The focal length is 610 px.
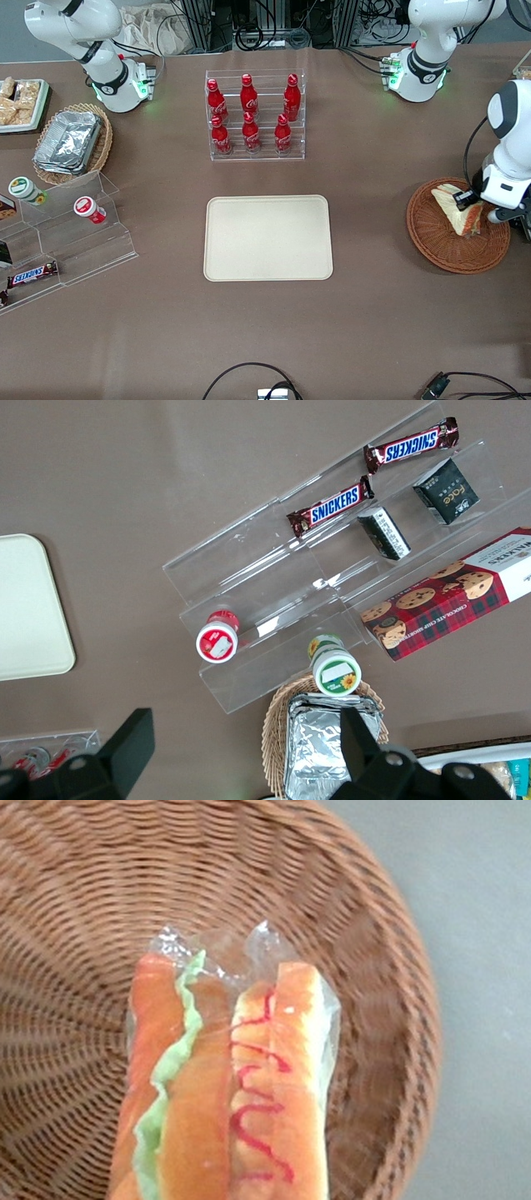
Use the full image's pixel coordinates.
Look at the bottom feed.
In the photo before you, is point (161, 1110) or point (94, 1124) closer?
point (161, 1110)

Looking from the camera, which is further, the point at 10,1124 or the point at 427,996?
the point at 10,1124

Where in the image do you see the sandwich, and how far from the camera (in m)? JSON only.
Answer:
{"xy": [222, 1137], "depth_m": 0.115}

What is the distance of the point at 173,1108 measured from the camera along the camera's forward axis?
123 mm

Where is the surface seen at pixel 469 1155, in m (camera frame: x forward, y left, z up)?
(0.356, -0.122, -0.092)

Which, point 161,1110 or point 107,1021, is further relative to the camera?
point 107,1021

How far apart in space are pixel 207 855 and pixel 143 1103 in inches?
8.71

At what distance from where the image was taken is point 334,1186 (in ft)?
1.045

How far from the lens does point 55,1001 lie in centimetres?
33.2

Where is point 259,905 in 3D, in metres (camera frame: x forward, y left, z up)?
(0.324, 0.003, 0.050)

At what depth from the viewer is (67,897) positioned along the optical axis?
32.7cm

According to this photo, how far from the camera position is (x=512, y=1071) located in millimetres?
351

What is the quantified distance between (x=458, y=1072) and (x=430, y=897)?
102mm

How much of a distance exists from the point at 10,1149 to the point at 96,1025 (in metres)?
0.088

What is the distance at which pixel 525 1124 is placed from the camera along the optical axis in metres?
0.354

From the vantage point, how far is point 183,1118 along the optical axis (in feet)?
0.393

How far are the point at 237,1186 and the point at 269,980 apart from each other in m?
0.066

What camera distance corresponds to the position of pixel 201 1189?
0.353 ft
